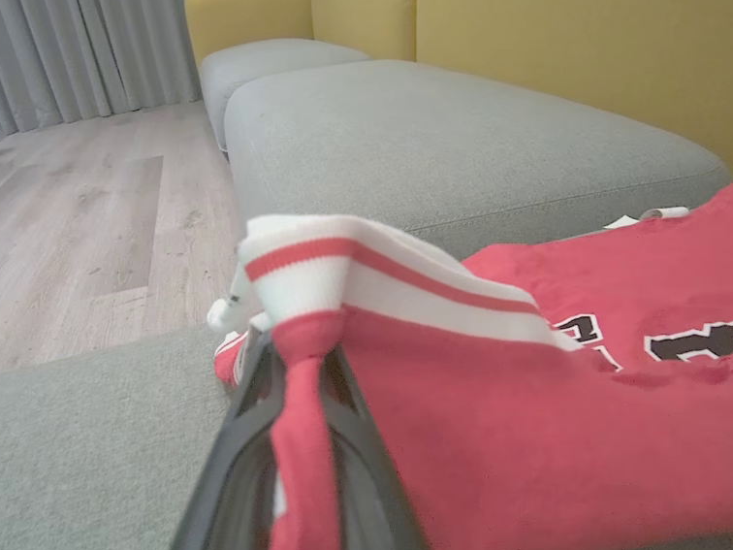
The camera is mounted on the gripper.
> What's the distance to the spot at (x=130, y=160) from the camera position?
2.00 m
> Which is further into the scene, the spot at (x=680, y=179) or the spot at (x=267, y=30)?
the spot at (x=267, y=30)
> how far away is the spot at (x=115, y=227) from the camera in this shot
1.37 m
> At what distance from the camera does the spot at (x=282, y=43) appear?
2.11 m
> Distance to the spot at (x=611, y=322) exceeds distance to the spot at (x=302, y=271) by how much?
0.16 m
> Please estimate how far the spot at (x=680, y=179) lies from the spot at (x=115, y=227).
1.37 m
